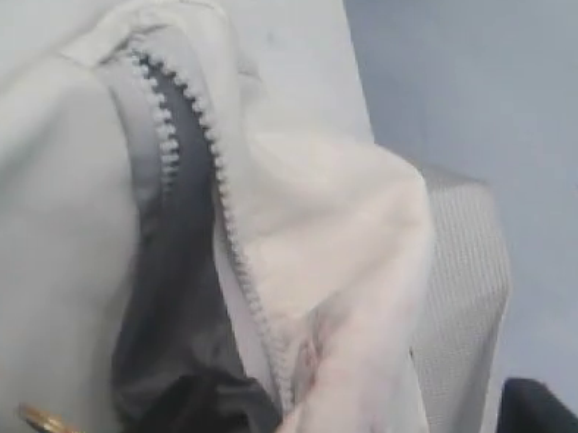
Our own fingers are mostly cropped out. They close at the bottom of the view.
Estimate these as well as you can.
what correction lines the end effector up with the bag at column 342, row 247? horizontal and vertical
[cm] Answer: 0.4 to the left / 0.0 up
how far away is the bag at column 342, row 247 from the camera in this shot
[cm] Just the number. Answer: 19.1
